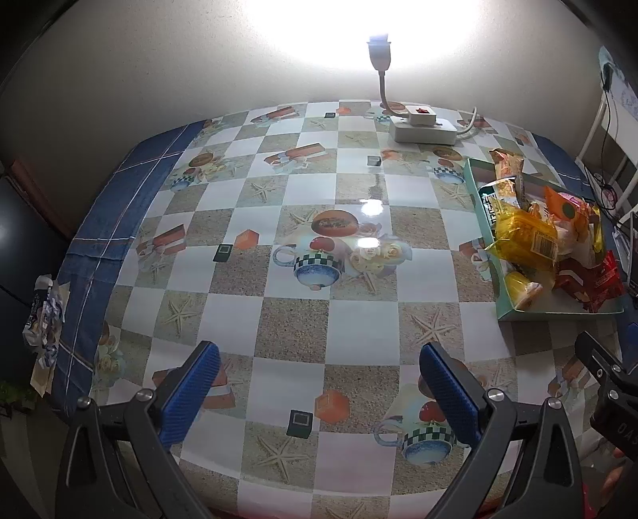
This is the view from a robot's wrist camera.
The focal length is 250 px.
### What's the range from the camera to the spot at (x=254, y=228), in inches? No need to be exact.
11 in

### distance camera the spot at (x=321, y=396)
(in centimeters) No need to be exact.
19 cm

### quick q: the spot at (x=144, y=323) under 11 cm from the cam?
no

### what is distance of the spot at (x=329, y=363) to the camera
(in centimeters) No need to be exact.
20 cm

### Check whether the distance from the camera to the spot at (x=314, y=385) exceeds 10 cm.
yes

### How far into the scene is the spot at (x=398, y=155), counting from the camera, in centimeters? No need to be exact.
32 cm

